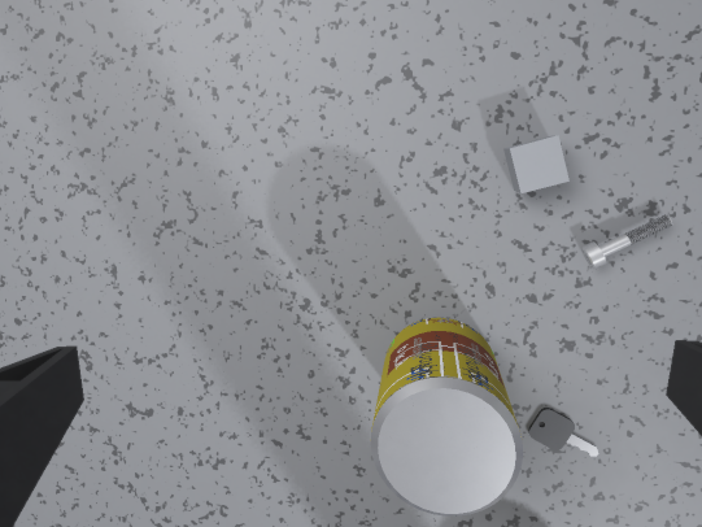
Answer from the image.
**Question:** which one closer to camera, the can at [444, 421] or the cube at [536, 164]?
[1] the can
[2] the cube
**Answer:** 1

**Question:** which one closer to camera, the spot at pixel [262, 148] or the spot at pixel [192, 496]?
[1] the spot at pixel [262, 148]
[2] the spot at pixel [192, 496]
**Answer:** 1

**Question:** Work out how far the can at [444, 421] is from the cube at [536, 164].
[1] 0.597 m
[2] 0.156 m
[3] 1.166 m
[4] 0.305 m
**Answer:** 2

**Question:** 0.5 m — is the bolt at [623, 240] closer than that to the camera?
[1] Yes
[2] No
**Answer:** 1

**Question:** Estimate how far from the lens the spot at pixel [301, 138] is.
[1] 0.376 m
[2] 0.215 m
[3] 0.123 m
[4] 0.657 m
**Answer:** 1

**Question:** how far is it the bolt at [623, 240] to the key at [557, 431]
[1] 0.376 m
[2] 0.223 m
[3] 0.132 m
**Answer:** 3

**Question:** The key at [557, 431] — depth?
[1] 0.390 m
[2] 0.195 m
**Answer:** 1

**Question:** Estimate the distance that separates the spot at pixel [301, 138] and the spot at pixel [262, 148].
**Answer:** 0.028 m.

